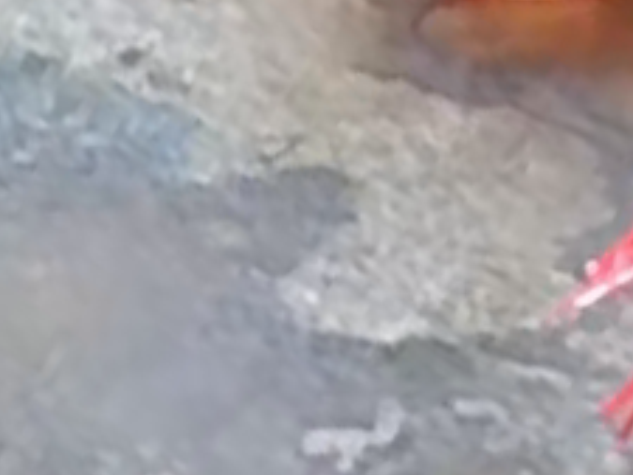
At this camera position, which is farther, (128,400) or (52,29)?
(52,29)

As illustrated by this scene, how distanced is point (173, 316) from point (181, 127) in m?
0.250

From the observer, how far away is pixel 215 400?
1.182 metres

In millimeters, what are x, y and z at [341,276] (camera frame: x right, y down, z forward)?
(18, 27, 1282)

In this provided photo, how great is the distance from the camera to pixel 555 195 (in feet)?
4.488

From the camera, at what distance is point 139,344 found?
1.230 m

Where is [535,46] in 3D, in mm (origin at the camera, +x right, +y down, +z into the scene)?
(186, -162, 1569)

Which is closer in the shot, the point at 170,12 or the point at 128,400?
the point at 128,400

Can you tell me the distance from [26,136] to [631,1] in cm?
56.7

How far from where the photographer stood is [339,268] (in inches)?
50.78

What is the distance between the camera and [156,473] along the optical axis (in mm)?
1144

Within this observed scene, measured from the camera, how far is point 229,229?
134.1 centimetres

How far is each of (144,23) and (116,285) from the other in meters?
0.389

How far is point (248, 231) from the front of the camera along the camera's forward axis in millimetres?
1337

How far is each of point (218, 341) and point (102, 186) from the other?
0.218 metres

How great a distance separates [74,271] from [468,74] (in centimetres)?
39.4

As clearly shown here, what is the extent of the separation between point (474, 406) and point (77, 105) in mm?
466

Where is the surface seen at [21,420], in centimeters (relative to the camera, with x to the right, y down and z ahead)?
(-18.2, 11.3, 117.9)

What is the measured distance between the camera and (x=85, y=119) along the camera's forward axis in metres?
1.459

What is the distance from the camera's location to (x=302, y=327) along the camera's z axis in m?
1.237
